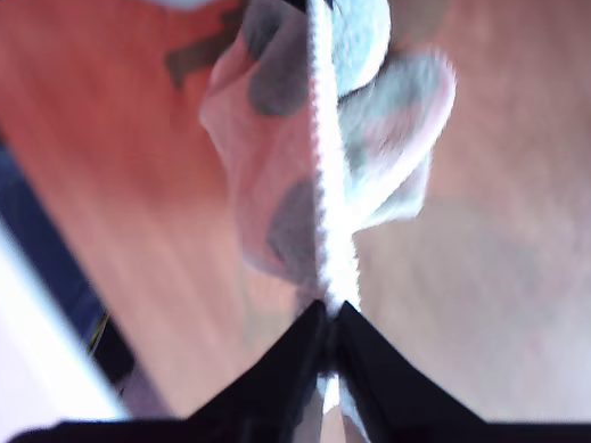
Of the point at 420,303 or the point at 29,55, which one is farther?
the point at 420,303

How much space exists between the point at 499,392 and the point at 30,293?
31.0 cm

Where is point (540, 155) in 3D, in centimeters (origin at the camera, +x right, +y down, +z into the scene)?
(16.6, -4.5, 34.1)

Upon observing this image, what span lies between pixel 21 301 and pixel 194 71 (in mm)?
167

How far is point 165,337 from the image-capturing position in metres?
0.323

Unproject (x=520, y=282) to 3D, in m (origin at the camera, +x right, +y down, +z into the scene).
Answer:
(0.155, 0.042, 0.350)

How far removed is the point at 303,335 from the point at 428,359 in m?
0.264

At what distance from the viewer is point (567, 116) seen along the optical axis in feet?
1.116

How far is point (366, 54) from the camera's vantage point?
27.5 cm

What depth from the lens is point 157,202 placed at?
1.031ft

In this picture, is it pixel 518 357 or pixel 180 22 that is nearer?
pixel 180 22

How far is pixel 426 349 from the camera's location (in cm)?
34.6

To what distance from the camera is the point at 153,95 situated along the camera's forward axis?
1.005 feet

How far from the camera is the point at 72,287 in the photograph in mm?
322

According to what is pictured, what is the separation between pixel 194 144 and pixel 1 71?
110 millimetres

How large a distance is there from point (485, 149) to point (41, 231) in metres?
0.282

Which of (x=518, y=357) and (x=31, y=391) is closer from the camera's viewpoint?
(x=31, y=391)

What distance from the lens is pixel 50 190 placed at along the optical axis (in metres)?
0.305

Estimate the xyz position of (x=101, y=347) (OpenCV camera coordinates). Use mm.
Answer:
(-119, 78, 329)

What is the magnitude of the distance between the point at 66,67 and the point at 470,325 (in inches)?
11.78

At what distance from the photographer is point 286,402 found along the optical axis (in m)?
0.084
